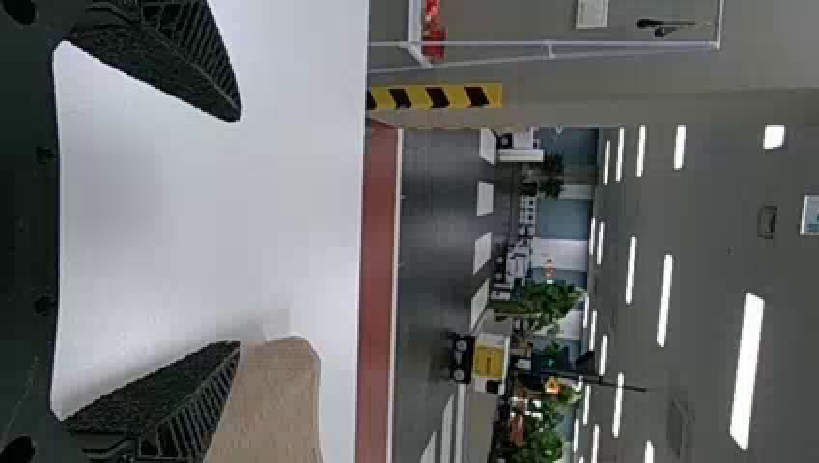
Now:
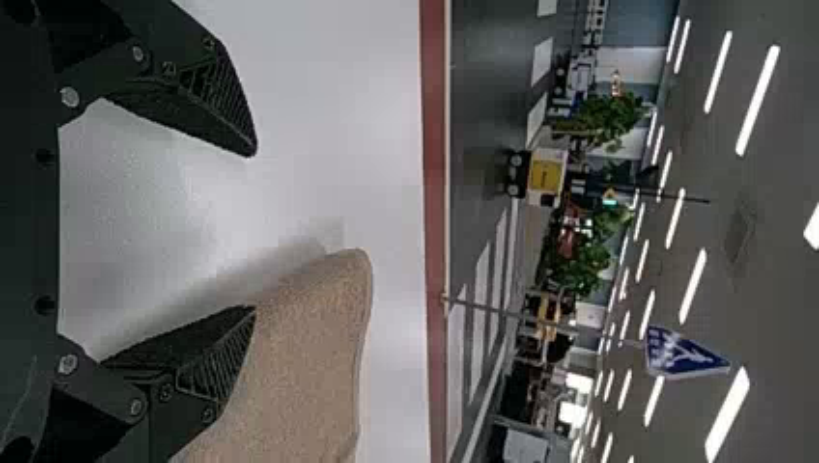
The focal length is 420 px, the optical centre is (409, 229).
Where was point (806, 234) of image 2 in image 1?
[732, 433]
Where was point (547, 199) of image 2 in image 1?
[492, 386]
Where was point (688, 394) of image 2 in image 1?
out of view
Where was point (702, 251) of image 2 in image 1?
[648, 444]
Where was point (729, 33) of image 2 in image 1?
[634, 239]
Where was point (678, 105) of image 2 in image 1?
[605, 293]
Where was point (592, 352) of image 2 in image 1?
out of view
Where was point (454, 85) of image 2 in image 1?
[402, 281]
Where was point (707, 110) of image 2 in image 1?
[629, 302]
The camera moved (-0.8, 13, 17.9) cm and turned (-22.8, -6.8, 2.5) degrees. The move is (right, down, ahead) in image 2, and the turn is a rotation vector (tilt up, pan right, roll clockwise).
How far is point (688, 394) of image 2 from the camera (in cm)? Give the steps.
Same point in image 1: out of view, so can't triangulate
Depth by eye ≈ 512.8 cm
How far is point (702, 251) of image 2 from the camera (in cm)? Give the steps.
Same point in image 1: (648, 444)
Lens distortion: small
Corrected for the turn = (648, 444) rotated by (22.8, 6.8, -2.5) degrees = (693, 258)
Parallax in x = 693 - 702 = -9 px, too small to triangulate
Depth by eye ≈ 589.2 cm
